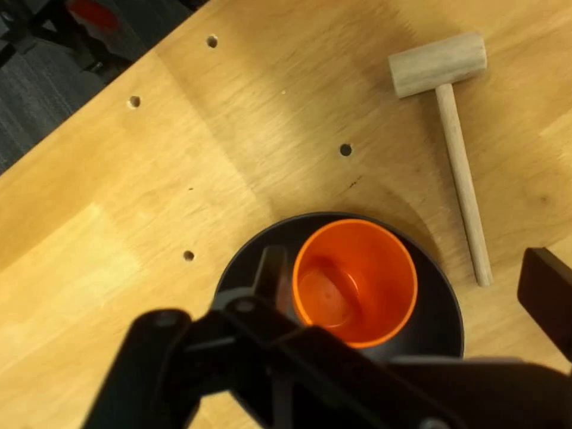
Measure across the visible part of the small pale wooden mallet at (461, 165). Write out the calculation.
True span ≈ 17.9 cm
Opposite edges: (434, 43), (489, 284)
Span in the image = √((489 − 434)² + (284 − 43)²) = 247 px
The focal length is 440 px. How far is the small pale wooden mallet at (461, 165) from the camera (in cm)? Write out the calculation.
Distance from the camera = focal length × true span / span in the image = 440 × 17.9 / 247 = 31.9 cm
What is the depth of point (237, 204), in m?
0.357
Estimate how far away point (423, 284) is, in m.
0.305
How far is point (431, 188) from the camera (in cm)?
33.3
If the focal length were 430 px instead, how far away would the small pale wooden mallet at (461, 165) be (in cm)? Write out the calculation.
Distance from the camera = focal length × true span / span in the image = 430 × 17.9 / 247 = 31.2 cm
